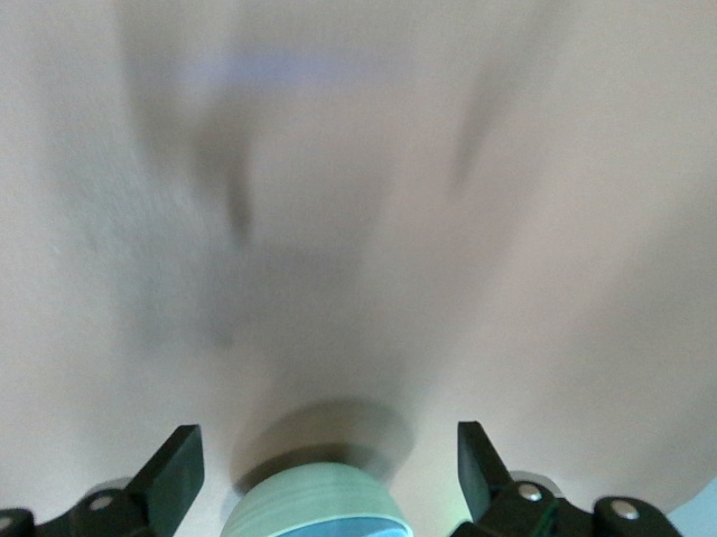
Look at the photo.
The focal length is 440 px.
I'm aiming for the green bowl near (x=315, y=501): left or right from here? My answer: left.
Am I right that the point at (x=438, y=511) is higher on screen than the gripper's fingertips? No.
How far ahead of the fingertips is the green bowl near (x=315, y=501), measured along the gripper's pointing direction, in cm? The green bowl near (x=315, y=501): 9 cm.
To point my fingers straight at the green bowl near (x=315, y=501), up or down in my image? Shift down.
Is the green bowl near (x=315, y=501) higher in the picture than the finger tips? No.
